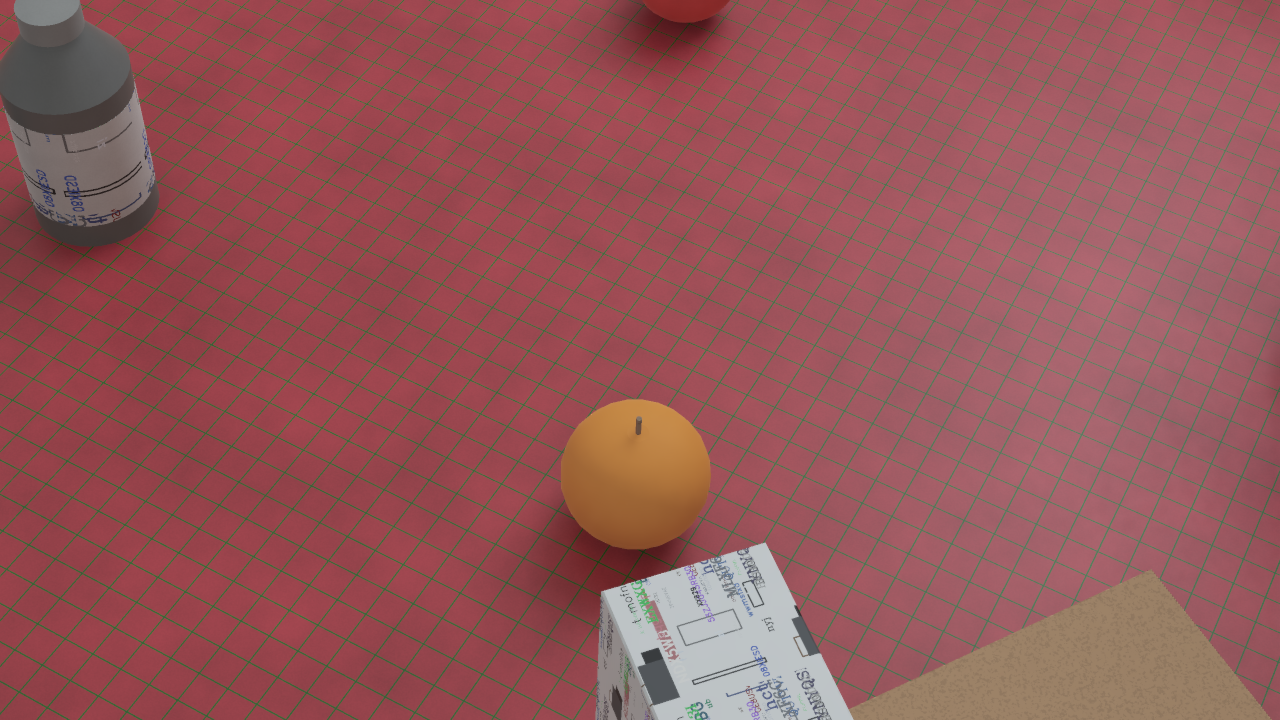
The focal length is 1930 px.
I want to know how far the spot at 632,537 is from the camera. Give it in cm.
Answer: 84.5 centimeters
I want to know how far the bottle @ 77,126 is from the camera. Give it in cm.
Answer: 91.8 centimeters
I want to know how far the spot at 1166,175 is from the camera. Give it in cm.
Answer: 104.4 centimeters
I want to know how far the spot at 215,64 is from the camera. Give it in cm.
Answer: 107.0 centimeters
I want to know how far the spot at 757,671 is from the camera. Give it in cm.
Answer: 65.0 centimeters
